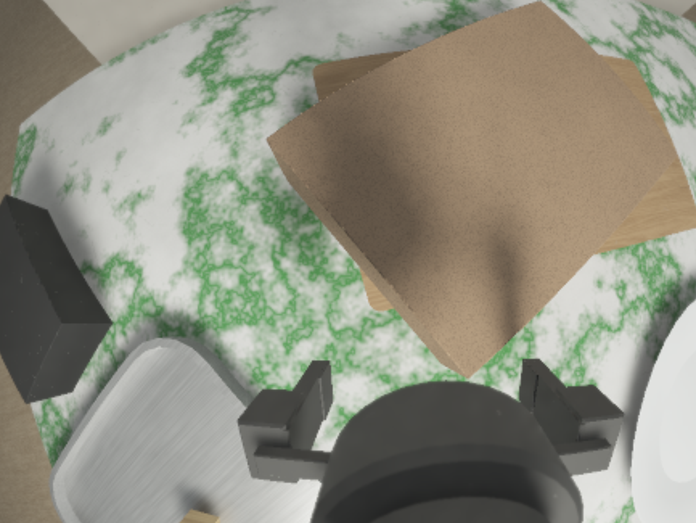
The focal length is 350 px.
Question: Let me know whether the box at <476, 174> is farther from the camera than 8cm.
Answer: Yes.

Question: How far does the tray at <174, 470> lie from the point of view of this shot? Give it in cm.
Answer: 21.7

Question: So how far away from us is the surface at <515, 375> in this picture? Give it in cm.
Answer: 22.2

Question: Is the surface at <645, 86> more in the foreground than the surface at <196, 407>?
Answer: No.

